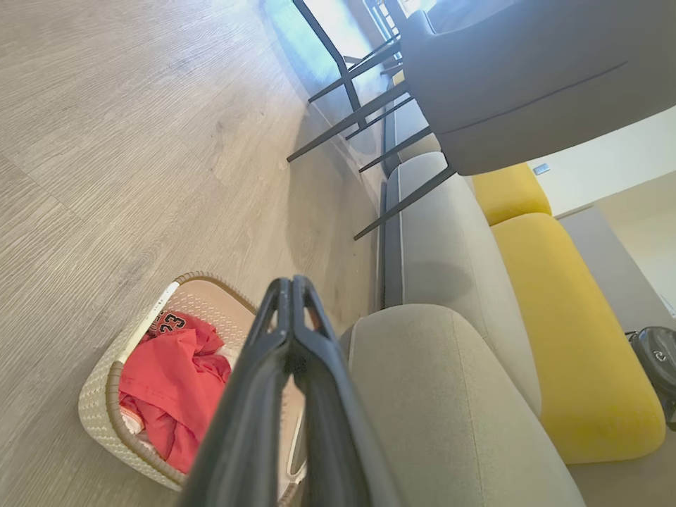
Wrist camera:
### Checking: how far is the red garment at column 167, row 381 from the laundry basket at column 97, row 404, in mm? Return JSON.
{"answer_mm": 109}

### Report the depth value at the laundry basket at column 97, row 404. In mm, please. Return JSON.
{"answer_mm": 328}

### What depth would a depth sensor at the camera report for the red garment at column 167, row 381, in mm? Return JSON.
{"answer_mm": 434}

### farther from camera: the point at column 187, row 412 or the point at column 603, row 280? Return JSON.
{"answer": "point at column 603, row 280"}

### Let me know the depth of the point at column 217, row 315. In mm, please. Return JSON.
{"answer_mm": 518}

